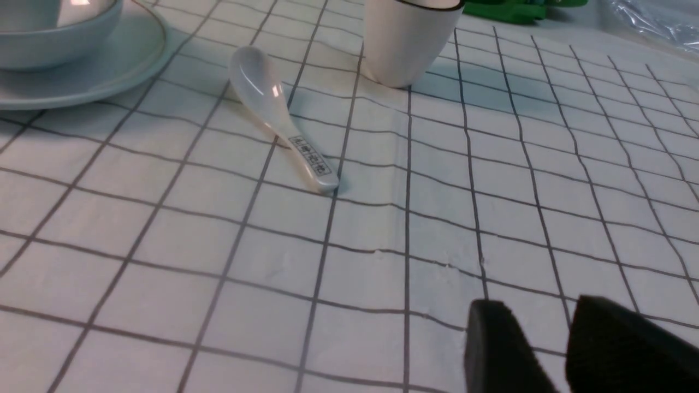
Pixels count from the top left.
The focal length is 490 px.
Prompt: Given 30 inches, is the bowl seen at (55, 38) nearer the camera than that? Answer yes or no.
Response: yes

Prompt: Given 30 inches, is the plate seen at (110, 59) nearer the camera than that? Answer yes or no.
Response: yes

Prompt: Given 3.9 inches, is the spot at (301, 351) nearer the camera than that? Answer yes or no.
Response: no

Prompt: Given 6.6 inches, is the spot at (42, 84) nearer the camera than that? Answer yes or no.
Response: no

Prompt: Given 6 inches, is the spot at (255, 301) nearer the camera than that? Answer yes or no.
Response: no

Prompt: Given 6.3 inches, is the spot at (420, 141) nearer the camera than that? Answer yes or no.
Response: no

